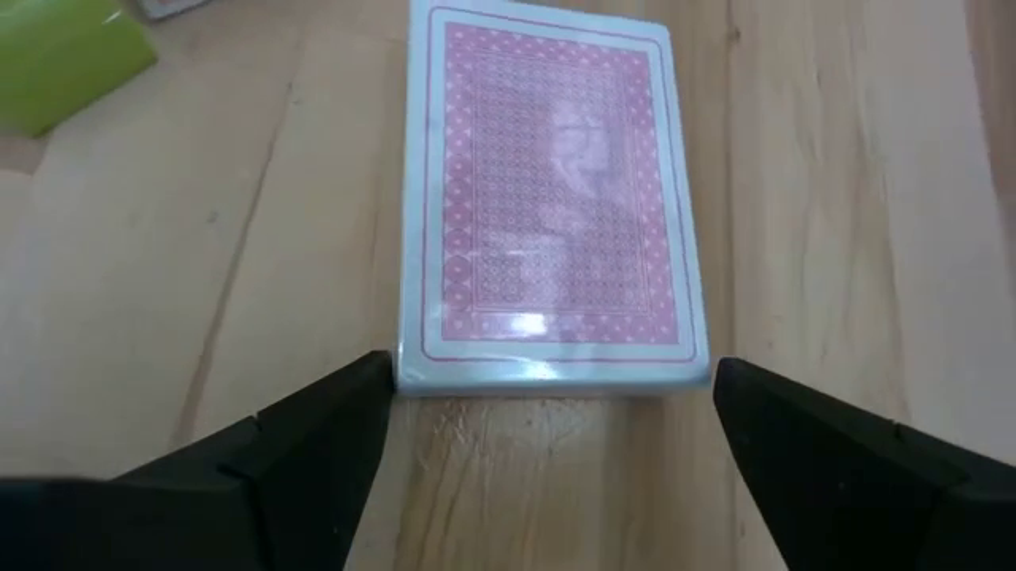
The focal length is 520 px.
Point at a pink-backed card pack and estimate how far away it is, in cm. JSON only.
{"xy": [551, 308], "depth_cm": 10.3}
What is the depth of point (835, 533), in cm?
7.4
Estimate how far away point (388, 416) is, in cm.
10.4
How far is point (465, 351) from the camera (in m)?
0.098
